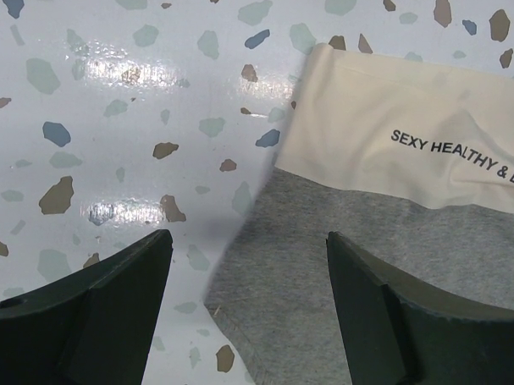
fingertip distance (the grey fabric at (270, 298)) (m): 0.09
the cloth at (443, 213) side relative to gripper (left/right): right
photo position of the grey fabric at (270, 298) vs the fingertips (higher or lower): lower
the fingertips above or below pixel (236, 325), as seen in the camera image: above
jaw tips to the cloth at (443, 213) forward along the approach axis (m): 0.05
